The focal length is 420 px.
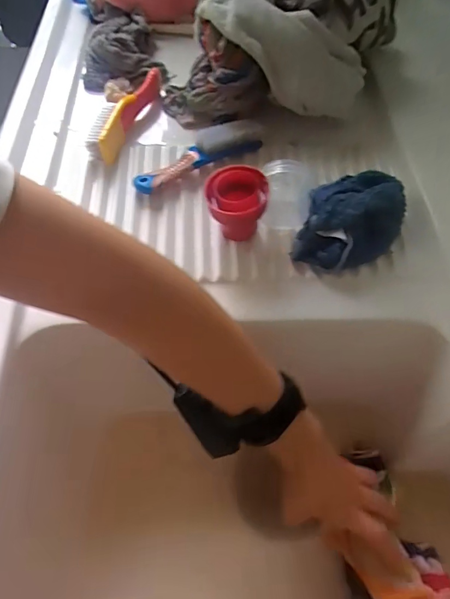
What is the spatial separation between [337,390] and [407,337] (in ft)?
0.34

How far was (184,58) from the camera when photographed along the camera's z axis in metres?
0.60

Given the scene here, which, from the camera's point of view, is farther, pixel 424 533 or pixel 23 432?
pixel 424 533

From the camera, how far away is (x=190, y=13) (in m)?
0.59

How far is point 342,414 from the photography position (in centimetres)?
46.2

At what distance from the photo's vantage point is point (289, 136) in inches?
19.83

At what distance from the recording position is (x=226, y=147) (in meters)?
0.46

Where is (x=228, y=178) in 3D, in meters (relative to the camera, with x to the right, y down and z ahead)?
(0.003, -0.111, 0.381)

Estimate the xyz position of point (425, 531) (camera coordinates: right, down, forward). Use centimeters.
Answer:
(22.8, 26.3, 47.1)

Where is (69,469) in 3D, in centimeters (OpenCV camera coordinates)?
(-16.0, 17.5, 42.6)

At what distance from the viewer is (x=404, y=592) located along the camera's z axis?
36.6 cm

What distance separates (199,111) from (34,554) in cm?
51.2

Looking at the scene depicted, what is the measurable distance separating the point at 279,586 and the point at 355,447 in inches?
6.35

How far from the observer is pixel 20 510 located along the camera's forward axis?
1.352 feet

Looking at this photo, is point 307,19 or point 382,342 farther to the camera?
point 307,19

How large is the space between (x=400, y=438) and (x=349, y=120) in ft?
1.24

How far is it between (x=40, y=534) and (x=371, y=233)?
442mm

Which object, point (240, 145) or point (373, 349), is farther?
point (240, 145)

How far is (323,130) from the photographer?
1.668 ft

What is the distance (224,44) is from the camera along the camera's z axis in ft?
1.49

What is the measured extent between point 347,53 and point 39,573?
2.130 feet
